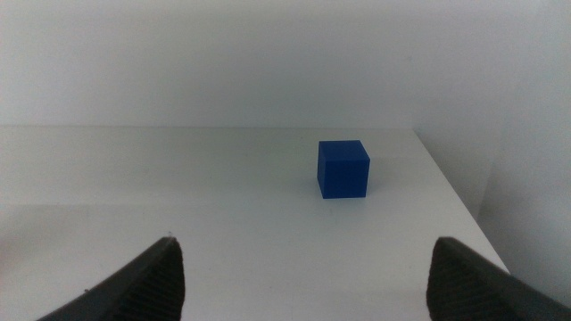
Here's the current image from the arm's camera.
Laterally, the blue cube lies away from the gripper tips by 5.7 cm to the right.
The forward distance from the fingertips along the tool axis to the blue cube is 32.0 cm.
